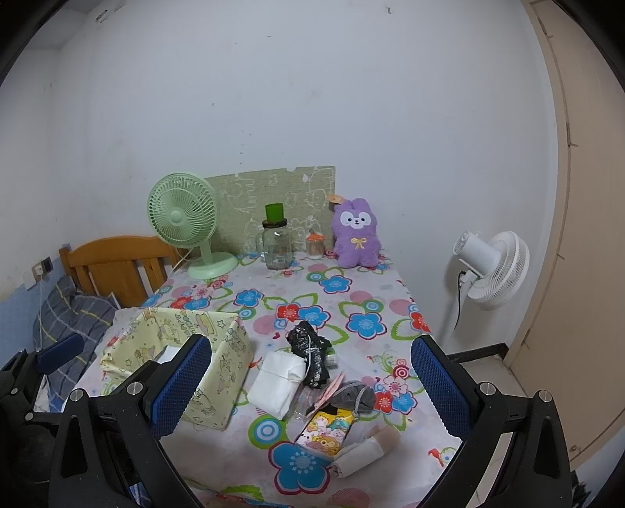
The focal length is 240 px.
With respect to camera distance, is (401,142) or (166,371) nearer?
(166,371)

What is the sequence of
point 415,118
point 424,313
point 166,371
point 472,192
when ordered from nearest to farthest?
point 166,371 < point 415,118 < point 472,192 < point 424,313

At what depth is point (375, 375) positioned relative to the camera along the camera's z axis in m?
0.344

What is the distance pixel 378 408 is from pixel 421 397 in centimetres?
6.9

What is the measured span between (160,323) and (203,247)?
1.223 ft

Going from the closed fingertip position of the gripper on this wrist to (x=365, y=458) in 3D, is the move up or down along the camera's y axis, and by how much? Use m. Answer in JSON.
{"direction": "down", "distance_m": 0.186}

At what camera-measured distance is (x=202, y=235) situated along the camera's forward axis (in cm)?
60.7

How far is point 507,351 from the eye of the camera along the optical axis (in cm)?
102.2

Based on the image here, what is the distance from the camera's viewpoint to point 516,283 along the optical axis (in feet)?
1.724

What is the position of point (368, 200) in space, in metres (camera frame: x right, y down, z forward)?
(0.192, -0.222, 0.756)

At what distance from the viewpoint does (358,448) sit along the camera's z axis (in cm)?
21.9

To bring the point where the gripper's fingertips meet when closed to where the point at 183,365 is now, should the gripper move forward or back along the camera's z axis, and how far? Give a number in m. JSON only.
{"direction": "back", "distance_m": 0.049}

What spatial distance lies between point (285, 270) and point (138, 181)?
2.254 feet

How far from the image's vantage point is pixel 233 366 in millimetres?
306

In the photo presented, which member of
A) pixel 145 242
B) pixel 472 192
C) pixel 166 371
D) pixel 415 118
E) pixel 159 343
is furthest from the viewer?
pixel 145 242

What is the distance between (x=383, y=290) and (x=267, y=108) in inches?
25.17

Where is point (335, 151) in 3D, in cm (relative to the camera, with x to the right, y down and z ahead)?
(7.9, -36.4, 69.2)

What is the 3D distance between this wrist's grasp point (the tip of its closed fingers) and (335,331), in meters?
0.336

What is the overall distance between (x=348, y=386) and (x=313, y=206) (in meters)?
0.611

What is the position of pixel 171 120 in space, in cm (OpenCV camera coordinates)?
(-49.2, -52.2, 62.7)

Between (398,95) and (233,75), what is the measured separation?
0.542 m

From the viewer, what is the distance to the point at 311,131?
0.665 metres

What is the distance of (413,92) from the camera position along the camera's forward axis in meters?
0.580

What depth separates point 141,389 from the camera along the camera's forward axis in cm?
6.3

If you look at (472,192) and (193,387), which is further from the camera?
(472,192)

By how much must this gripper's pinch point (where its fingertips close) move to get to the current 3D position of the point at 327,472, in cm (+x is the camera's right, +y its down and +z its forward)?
(1.9, 20.4, 7.7)
